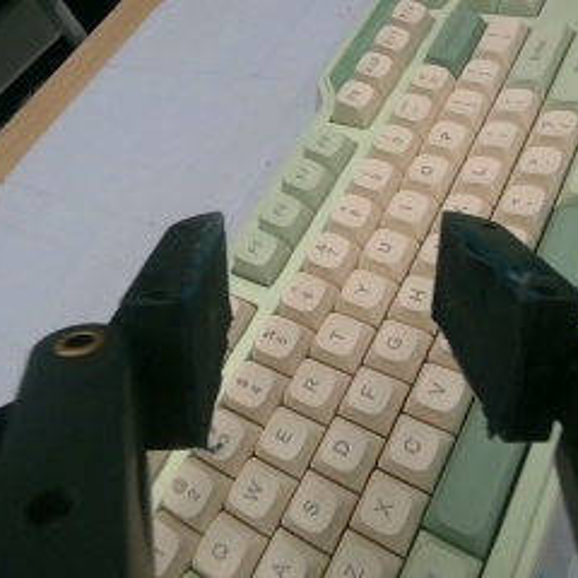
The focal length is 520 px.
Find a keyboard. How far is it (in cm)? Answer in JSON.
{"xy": [502, 104], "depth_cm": 20.9}
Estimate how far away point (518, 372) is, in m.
0.081
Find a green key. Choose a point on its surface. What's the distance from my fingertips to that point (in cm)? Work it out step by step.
Where the fingertips would meet: at (329, 267), depth ≈ 10.8 cm
Green key: at (473, 487), depth ≈ 14.3 cm
Ahead = object depth - fingertip depth = 14.3 - 10.8 = 3.5 cm
Right of the fingertips ≈ 4.1 cm
Down from the fingertips ≈ 5.9 cm
Distance = √(ahead² + right² + down²) = √(3.5² + 4.1² + 5.9²) = 8.0 cm
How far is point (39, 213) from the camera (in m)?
0.328
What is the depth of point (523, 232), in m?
0.176
